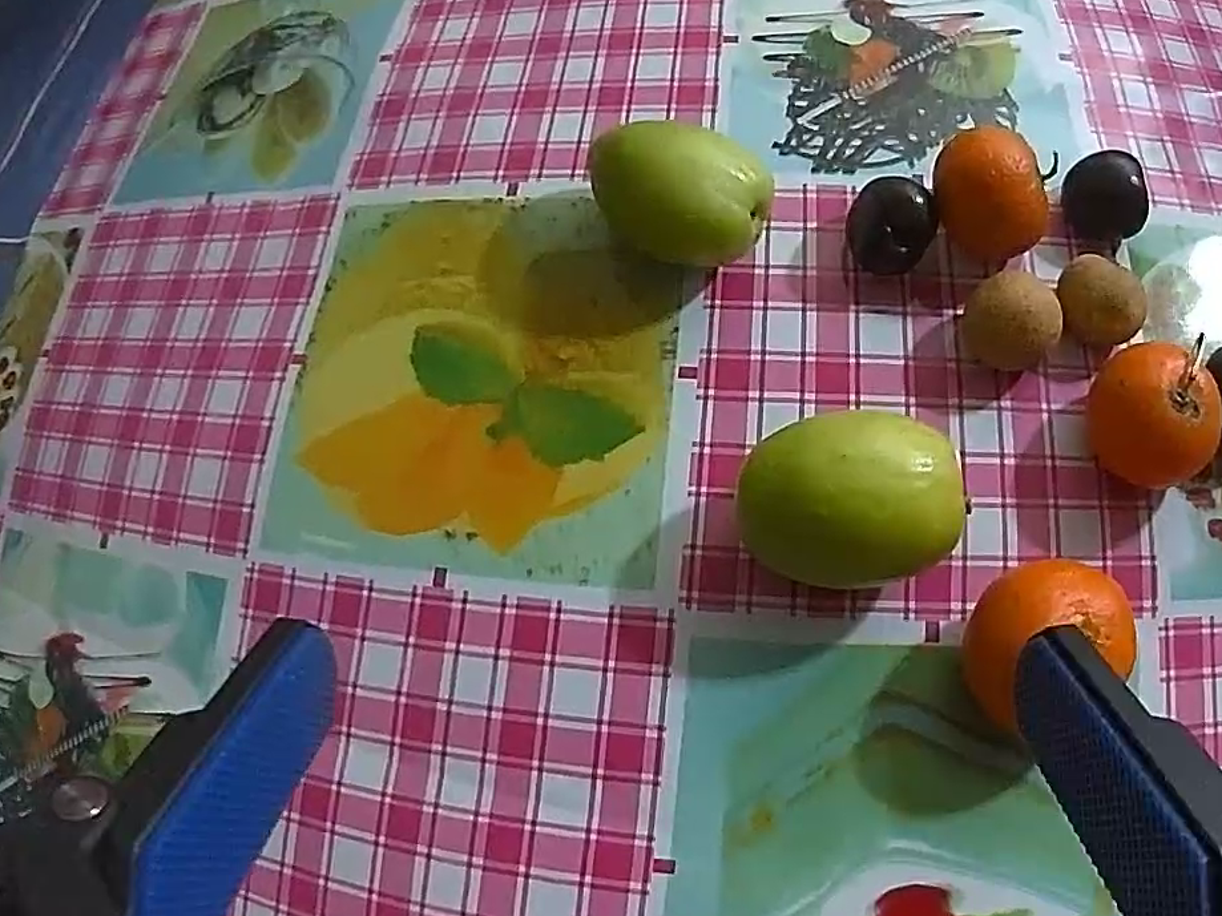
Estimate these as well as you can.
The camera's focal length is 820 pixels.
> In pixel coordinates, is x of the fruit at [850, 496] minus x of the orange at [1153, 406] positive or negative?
negative
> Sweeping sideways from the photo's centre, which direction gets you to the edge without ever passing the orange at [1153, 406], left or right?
left
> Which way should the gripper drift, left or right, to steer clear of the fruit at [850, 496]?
left
